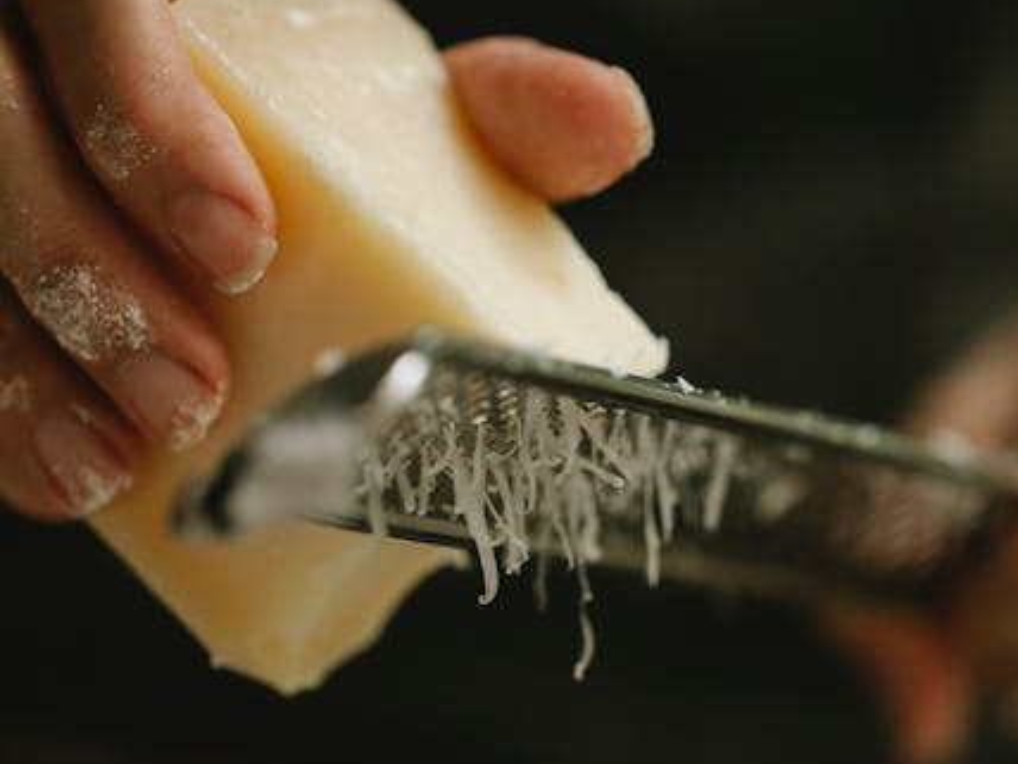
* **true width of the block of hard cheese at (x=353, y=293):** 5.6 centimeters
